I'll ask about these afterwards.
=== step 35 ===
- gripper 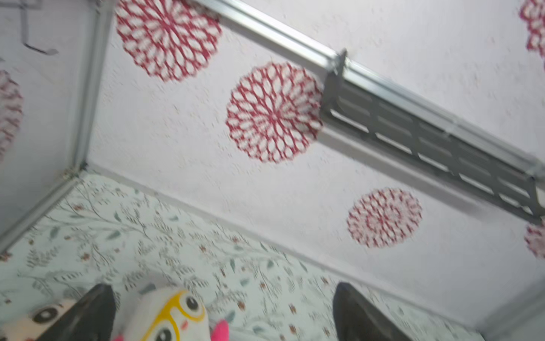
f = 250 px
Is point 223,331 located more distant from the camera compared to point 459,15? no
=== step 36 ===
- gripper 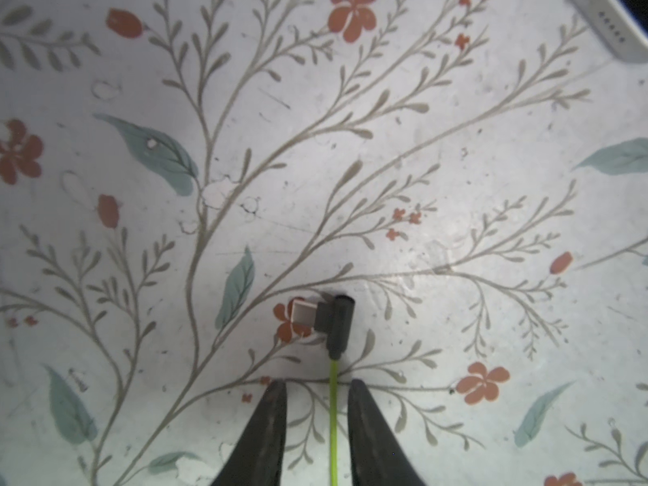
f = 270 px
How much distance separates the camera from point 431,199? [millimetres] 87
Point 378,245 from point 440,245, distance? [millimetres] 21
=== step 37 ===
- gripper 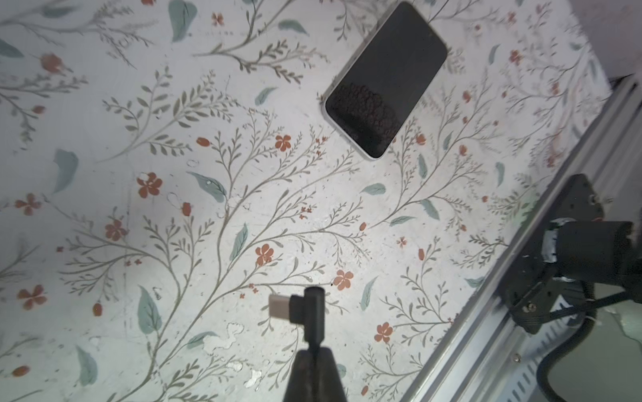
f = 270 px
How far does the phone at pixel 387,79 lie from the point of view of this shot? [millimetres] 248
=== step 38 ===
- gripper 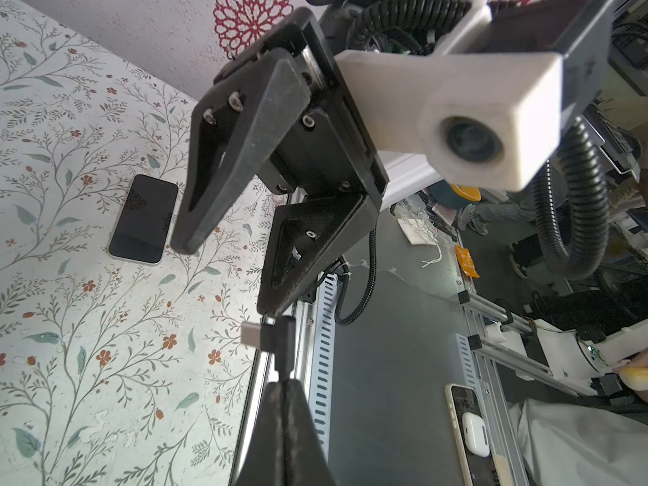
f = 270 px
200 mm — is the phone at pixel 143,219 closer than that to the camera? no
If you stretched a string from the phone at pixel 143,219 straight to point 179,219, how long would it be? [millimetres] 354
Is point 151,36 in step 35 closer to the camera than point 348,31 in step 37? no
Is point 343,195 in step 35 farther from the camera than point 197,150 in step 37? yes
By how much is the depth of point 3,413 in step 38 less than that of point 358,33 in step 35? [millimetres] 237
